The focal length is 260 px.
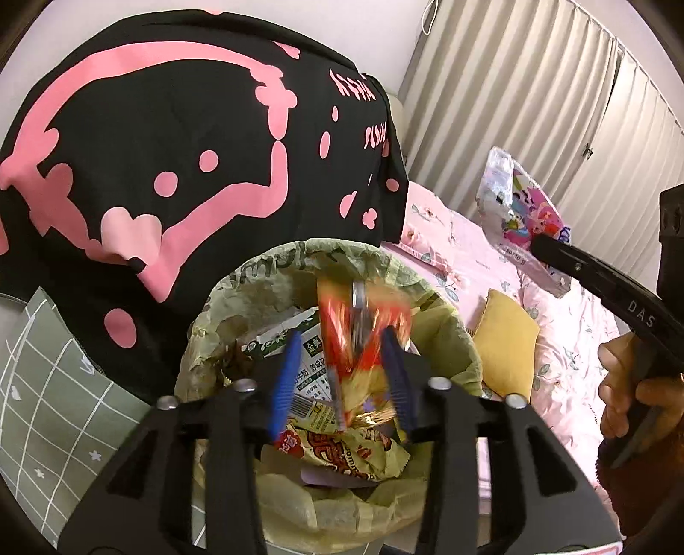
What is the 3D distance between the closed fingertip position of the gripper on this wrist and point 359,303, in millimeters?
24

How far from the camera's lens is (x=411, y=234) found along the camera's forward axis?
916 mm

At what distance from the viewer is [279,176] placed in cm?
26.1

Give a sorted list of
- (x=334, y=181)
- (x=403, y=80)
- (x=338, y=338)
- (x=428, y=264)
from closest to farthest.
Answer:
(x=338, y=338) → (x=334, y=181) → (x=428, y=264) → (x=403, y=80)

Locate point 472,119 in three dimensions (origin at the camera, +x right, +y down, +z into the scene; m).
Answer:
(0.900, -1.039, 1.379)

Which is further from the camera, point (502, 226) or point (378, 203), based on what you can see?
point (378, 203)

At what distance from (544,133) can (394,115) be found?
3.957ft

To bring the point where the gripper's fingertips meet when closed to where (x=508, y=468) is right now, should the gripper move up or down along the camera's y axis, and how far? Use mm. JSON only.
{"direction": "down", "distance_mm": 18}

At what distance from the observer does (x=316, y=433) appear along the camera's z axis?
162mm

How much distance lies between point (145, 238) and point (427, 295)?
228 millimetres

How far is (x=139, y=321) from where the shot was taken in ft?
0.57

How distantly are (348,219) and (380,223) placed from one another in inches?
11.37

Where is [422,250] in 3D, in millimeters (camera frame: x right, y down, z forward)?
(300, -83, 913)

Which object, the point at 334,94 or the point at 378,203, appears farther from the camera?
the point at 378,203

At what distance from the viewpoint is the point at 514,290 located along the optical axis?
107.9 cm

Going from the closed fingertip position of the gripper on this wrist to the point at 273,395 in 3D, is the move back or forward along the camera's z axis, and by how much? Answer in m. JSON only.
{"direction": "back", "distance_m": 0.057}

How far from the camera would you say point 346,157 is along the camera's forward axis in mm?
464

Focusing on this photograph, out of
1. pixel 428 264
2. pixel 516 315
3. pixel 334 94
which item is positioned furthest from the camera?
pixel 428 264

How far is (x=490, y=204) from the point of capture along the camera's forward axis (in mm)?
122

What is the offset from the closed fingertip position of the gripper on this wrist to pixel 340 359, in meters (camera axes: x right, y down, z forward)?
(0.001, 0.010, 0.001)

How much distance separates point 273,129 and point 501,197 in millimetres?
219

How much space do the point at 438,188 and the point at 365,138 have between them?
1.44 meters

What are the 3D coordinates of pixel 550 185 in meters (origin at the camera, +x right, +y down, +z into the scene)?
(1.579, -0.657, 1.405)

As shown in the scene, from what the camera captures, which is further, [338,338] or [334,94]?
[334,94]

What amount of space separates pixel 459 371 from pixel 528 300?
3.525ft

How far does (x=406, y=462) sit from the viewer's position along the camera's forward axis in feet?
0.54

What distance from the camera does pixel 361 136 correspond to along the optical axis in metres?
0.52
